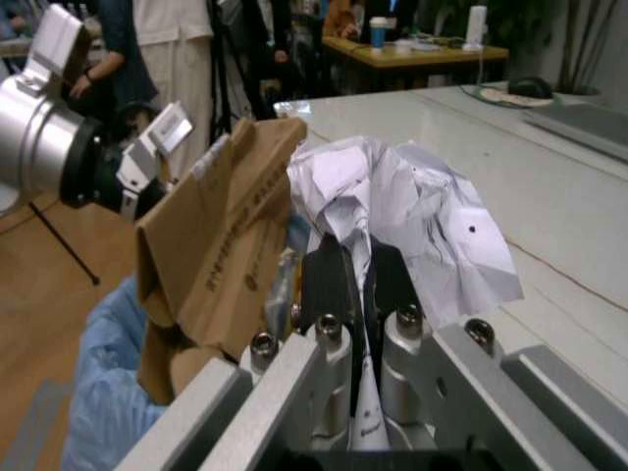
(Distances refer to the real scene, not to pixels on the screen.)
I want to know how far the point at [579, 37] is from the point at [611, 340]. roughly 2.688m
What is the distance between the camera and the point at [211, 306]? roughly 0.215m
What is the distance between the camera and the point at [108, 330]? roughly 0.223m
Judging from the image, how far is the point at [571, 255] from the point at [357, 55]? roughly 1.568m
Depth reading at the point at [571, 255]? roughly 0.358m
